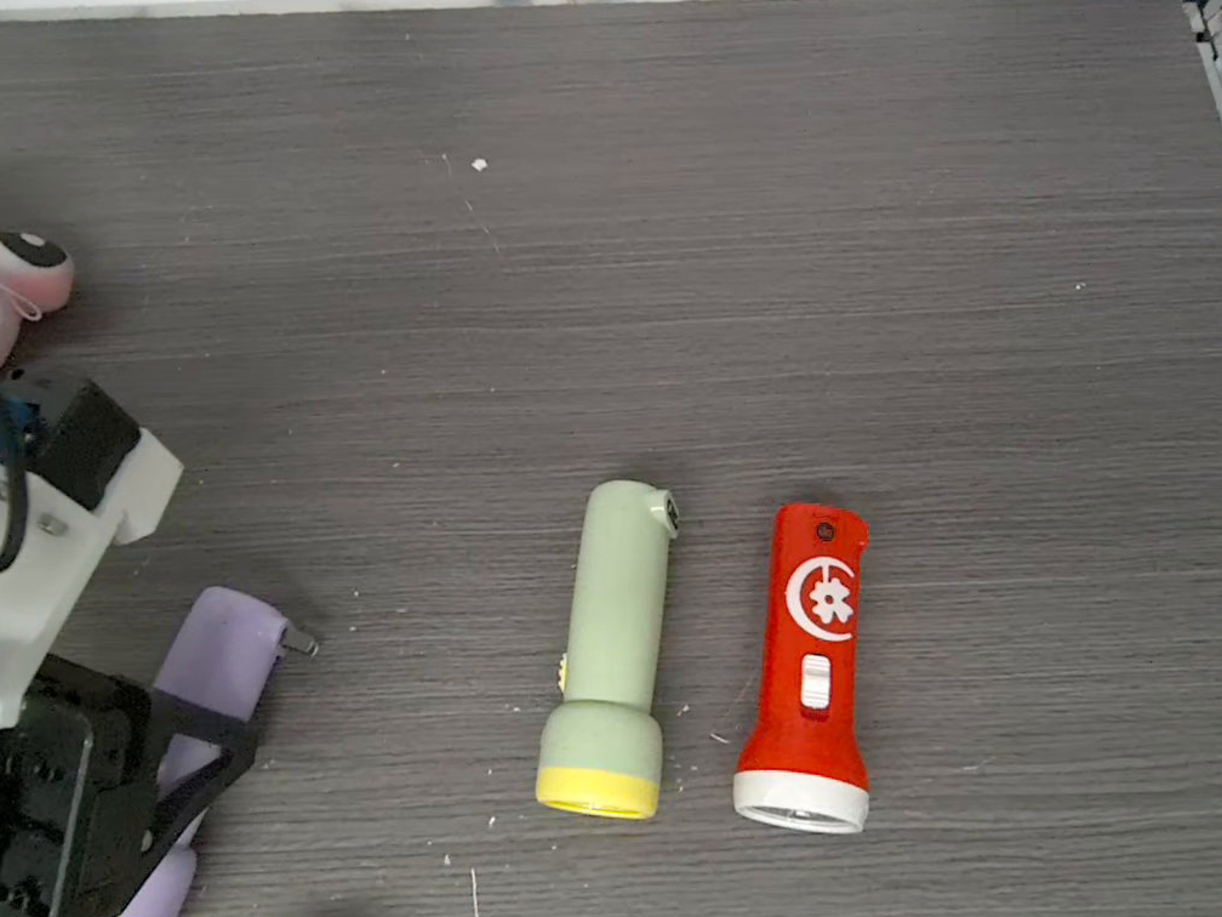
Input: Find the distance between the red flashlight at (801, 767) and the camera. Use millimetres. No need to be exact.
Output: Approx. 281 mm
